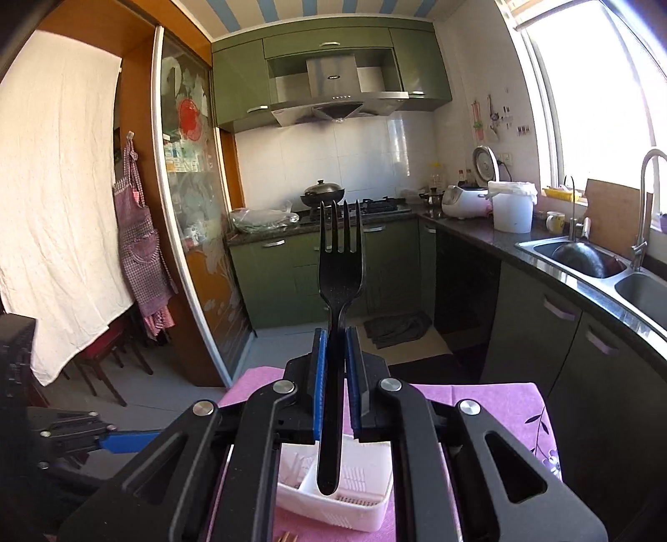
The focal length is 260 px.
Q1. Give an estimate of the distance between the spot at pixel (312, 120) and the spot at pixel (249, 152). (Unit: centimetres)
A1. I get 57.9 cm.

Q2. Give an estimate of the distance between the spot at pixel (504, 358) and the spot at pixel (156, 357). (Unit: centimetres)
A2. I get 234.9 cm.

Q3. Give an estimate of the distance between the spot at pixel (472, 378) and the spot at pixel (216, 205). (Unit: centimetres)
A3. I get 182.4 cm.

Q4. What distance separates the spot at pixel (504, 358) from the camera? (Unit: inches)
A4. It's about 31.2 in away.

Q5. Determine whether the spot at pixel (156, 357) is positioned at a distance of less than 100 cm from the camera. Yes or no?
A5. No.

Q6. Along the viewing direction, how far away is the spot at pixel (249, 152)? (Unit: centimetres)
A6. Somewhere near 189.0 cm.

